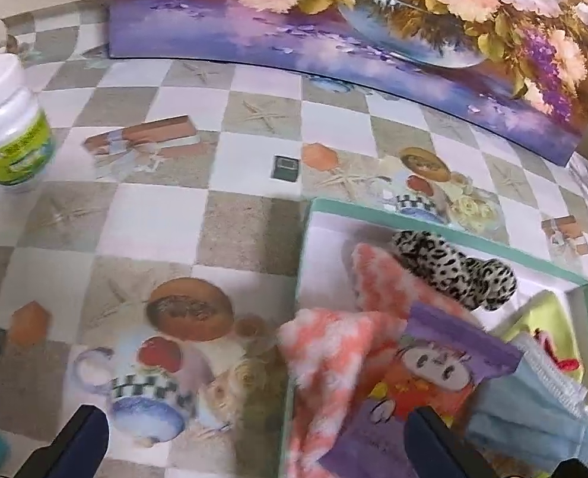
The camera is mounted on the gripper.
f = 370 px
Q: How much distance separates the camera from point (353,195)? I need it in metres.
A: 0.277
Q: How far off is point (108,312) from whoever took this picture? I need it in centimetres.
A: 19.3
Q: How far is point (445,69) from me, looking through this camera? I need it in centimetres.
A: 34.7
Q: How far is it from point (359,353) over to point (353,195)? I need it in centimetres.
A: 14.8
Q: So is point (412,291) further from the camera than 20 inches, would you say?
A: No.
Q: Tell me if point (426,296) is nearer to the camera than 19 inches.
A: Yes.
